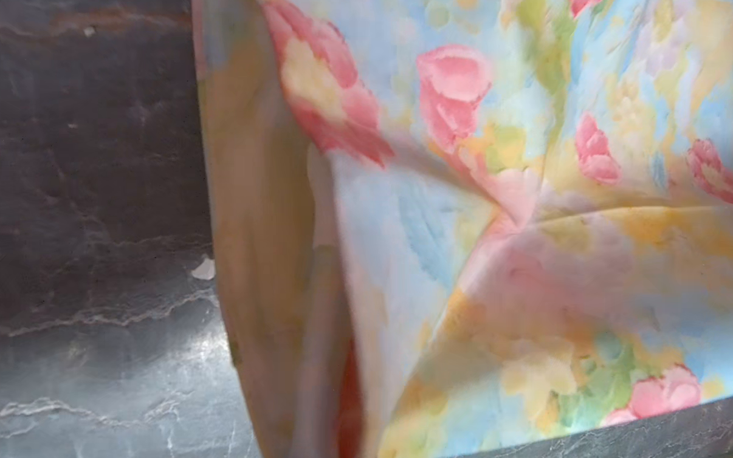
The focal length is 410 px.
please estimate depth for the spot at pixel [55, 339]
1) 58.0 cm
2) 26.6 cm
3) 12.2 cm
3)
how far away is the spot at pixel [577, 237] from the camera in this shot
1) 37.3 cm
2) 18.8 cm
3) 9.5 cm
2)
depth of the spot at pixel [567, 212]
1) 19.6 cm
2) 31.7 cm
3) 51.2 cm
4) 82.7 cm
1)
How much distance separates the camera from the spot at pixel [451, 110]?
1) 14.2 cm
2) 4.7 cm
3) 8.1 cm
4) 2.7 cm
1)
